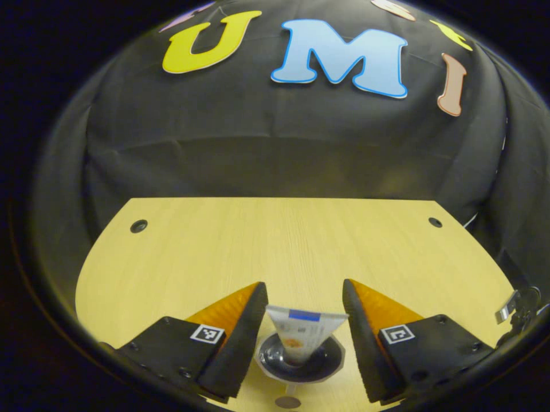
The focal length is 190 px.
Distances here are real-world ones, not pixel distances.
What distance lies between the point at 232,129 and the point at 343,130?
12.24 inches

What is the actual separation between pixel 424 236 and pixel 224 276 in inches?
19.12

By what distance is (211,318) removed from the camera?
85mm

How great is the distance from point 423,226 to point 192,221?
634 mm

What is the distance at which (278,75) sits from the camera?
366mm

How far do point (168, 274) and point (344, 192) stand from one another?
53.9cm

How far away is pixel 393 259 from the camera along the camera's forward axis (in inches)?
11.90

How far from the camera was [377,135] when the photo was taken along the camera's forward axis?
42.4 cm

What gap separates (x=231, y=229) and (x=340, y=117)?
430 mm

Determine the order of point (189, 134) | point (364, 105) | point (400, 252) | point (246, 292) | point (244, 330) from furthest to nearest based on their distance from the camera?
point (189, 134)
point (364, 105)
point (400, 252)
point (246, 292)
point (244, 330)

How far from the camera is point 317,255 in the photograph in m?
0.33

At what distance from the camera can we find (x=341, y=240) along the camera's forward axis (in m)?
0.36

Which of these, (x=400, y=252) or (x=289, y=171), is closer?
(x=400, y=252)

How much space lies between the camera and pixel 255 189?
0.57m

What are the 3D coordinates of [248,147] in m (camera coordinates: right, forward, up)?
(-0.080, 0.498, 0.189)

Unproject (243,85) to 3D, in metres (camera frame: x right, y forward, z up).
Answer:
(-0.106, 0.389, 0.371)

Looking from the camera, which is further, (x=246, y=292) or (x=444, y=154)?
(x=444, y=154)

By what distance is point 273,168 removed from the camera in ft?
1.73

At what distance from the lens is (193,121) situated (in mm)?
455

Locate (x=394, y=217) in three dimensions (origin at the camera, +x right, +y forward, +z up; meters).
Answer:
(0.339, 0.437, -0.037)

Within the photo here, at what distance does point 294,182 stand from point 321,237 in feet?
0.77

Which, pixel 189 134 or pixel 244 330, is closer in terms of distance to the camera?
pixel 244 330

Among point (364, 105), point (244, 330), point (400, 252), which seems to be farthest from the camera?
point (364, 105)
